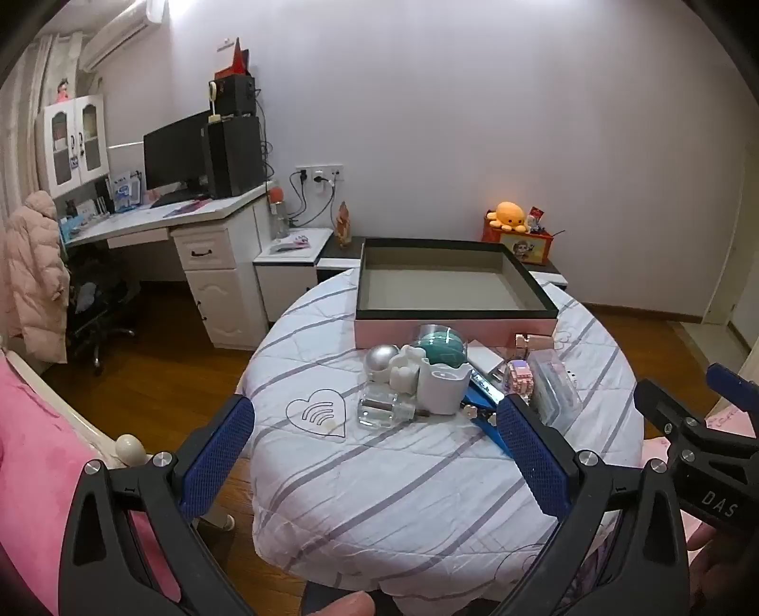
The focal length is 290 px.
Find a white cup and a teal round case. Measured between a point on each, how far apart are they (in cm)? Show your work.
White cup: at (444, 385), depth ≈ 27.4 cm
Teal round case: at (439, 353), depth ≈ 31.5 cm
Offset across the image ≈ 2.6 cm
Depth offset = 31.5 - 27.4 = 4.1 cm
Straight-line distance = √(offset across the image² + depth offset²) = √(2.6² + 4.1²) = 4.9 cm
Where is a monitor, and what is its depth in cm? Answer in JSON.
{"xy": [176, 157], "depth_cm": 113.4}
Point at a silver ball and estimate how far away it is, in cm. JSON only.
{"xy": [380, 358], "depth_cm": 30.8}
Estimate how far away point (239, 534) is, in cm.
66.7
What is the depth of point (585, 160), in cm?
109.9
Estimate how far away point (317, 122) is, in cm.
118.7
